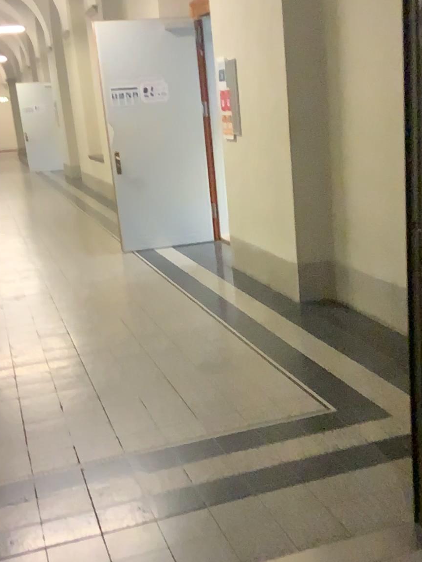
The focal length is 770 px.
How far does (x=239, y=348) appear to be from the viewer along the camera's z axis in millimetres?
4737

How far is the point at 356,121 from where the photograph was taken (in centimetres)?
494

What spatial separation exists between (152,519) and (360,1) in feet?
11.3

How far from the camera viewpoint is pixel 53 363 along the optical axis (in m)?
4.81

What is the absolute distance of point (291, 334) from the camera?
494 cm

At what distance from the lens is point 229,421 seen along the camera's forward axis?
12.2 feet

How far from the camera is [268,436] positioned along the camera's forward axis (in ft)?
11.6

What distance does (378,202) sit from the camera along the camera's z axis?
483 cm

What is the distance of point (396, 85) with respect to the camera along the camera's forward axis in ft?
14.9

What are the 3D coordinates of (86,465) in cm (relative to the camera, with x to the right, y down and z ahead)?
(-54, 81, 341)

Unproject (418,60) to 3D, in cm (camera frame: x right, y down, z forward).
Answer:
(59, -62, 217)

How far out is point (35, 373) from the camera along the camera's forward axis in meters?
4.65

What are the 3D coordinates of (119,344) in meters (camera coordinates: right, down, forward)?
(-0.59, 0.41, 5.01)
